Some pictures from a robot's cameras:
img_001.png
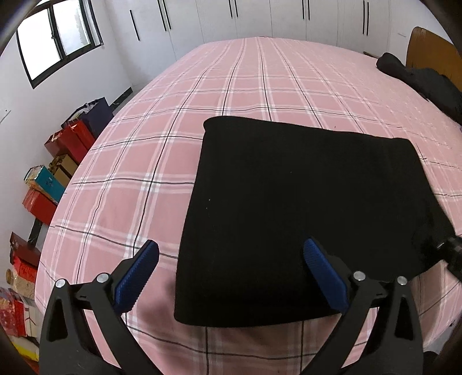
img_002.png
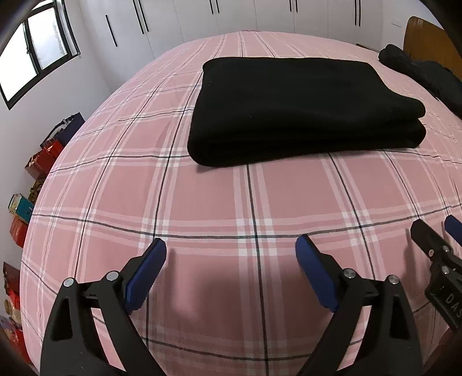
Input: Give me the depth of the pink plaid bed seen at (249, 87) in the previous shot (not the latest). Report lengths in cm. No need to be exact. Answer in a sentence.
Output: The pink plaid bed seen at (249, 87) in the previous shot (not the latest) is at a depth of 35cm.
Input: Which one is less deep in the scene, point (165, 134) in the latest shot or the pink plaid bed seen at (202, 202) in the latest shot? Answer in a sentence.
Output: Between point (165, 134) in the latest shot and the pink plaid bed seen at (202, 202) in the latest shot, the lens is nearest to the pink plaid bed seen at (202, 202) in the latest shot.
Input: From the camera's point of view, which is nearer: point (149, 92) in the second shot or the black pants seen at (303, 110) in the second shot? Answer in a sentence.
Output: From the camera's viewpoint, the closer of point (149, 92) in the second shot and the black pants seen at (303, 110) in the second shot is the black pants seen at (303, 110) in the second shot.
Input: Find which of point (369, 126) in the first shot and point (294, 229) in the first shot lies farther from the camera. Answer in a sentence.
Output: Comparing point (369, 126) in the first shot with point (294, 229) in the first shot, the object at greater depth is point (369, 126) in the first shot.
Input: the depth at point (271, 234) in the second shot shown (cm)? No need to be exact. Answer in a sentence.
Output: The estimated depth of point (271, 234) in the second shot shown from the camera is 11cm.
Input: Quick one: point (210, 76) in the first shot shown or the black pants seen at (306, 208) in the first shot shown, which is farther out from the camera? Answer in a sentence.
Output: Between the black pants seen at (306, 208) in the first shot shown and point (210, 76) in the first shot shown, the more distant from the lens is point (210, 76) in the first shot shown.
